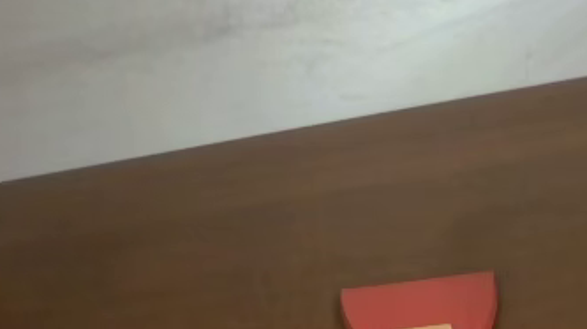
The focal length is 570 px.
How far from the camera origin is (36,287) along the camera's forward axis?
0.475m

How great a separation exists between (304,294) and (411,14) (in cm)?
32.8

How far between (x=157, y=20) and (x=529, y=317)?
467 mm

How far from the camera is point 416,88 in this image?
610 mm

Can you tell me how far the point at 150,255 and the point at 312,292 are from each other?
0.524ft

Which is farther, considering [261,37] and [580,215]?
[261,37]

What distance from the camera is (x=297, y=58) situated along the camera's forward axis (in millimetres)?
611

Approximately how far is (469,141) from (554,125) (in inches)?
3.10

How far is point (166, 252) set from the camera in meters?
0.477

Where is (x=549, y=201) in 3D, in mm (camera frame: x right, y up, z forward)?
(190, -27, 410)

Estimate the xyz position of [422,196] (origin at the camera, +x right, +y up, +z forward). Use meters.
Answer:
(0.105, -0.026, 0.457)

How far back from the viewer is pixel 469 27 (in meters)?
0.576

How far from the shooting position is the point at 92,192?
61.8 centimetres

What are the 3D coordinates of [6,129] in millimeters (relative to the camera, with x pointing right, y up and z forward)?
(-327, 40, 685)

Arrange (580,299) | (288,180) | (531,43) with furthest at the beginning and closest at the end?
1. (531,43)
2. (288,180)
3. (580,299)

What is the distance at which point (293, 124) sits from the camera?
64.4cm

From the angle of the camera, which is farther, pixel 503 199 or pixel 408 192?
pixel 408 192

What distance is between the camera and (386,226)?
43.3 cm

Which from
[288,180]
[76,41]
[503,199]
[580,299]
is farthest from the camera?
[76,41]

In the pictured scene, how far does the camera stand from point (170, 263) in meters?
0.461

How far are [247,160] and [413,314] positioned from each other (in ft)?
1.011

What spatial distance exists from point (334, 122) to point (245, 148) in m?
0.100

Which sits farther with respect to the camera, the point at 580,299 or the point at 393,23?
the point at 393,23
